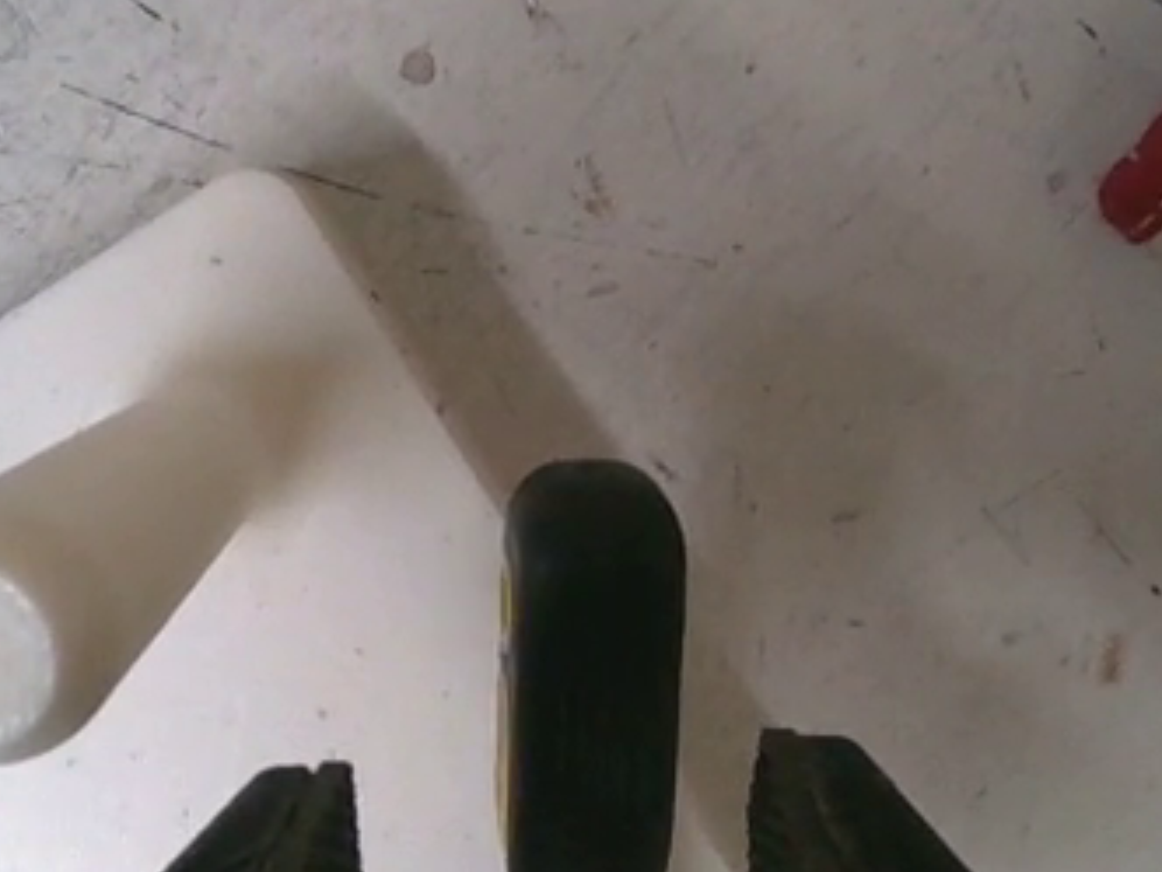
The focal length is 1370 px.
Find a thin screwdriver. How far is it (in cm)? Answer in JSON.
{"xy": [589, 530], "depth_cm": 10.8}
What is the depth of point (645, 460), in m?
0.140
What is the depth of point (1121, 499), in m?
0.143
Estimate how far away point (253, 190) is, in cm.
13.4
